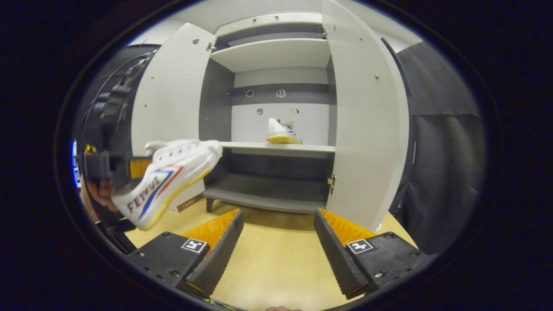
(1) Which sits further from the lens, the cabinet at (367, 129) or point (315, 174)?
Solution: Point (315, 174)
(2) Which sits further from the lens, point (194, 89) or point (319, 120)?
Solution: Point (319, 120)
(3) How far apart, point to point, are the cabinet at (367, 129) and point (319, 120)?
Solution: Around 45.7 centimeters
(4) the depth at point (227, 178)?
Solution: Around 60.1 centimeters
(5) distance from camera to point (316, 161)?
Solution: Around 61.0 centimeters
